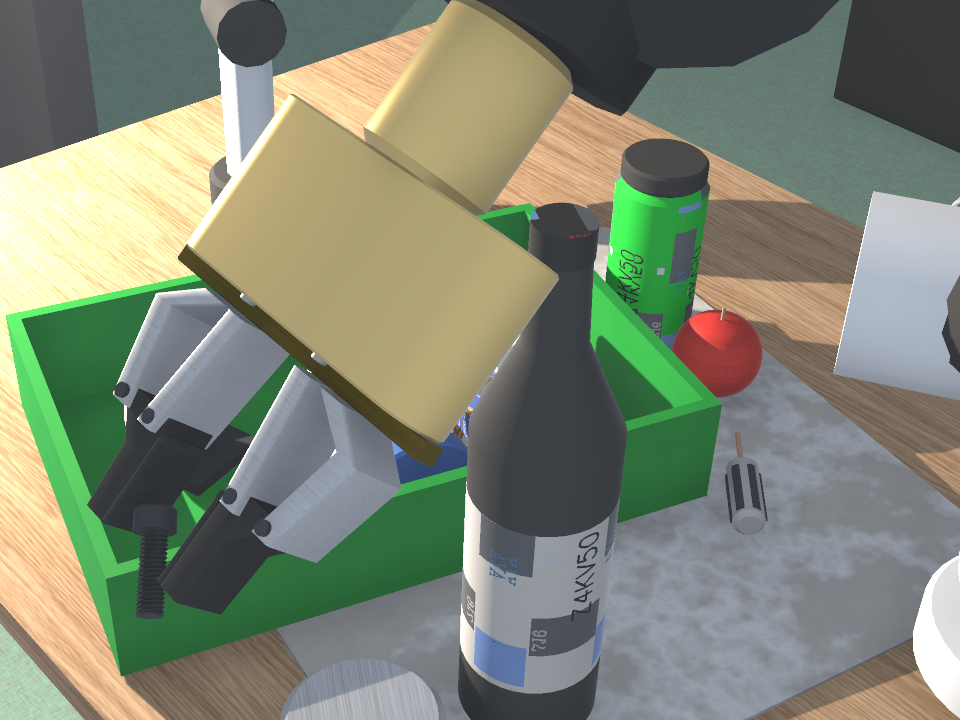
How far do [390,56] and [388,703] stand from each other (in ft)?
2.793

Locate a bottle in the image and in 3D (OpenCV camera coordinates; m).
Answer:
(542, 500), at (0.029, 0.065, 0.690)

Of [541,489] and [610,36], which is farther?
[541,489]

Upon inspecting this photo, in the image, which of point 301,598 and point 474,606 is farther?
point 301,598

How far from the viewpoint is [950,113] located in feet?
10.133

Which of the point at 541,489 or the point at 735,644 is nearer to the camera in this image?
the point at 541,489

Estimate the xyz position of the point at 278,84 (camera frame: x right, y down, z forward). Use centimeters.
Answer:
(-19.1, -26.1, 141.3)

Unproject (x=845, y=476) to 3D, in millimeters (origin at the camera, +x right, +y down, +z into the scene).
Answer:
(240, 76, 979)

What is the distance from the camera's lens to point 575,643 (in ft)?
2.478

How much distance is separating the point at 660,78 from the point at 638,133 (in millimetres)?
2048

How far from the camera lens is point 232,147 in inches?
46.56

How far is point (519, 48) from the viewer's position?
0.394 metres

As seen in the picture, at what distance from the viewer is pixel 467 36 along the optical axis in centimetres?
39.6

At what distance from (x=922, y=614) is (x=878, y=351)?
163mm

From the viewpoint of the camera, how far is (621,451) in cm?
70.0

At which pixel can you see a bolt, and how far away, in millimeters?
(152,555), 419 millimeters

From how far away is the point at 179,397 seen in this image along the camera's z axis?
420 mm

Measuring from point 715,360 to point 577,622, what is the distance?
1.019 feet

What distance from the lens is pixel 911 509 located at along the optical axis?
0.955m
